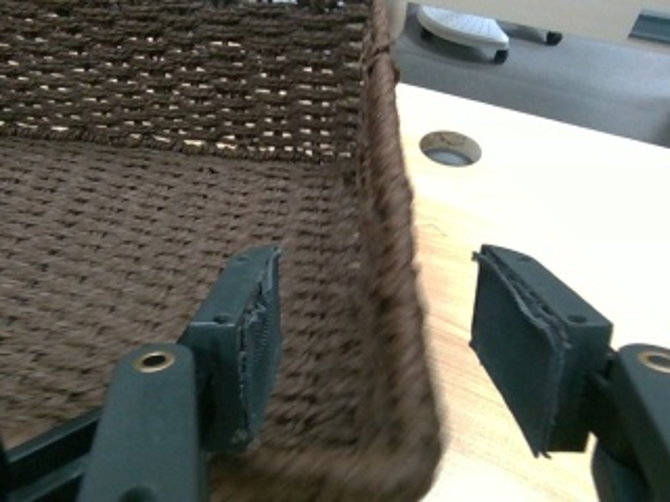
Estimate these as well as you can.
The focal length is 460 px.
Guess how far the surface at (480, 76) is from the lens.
168.2 centimeters

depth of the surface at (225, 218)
27.5 centimeters

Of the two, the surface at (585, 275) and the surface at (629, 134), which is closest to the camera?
the surface at (585, 275)

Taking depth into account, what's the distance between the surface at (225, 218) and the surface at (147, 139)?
9.9 centimeters

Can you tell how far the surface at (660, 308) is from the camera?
26.1 centimeters

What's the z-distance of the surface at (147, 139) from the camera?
32.0 centimeters

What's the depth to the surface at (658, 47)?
117.8 centimeters

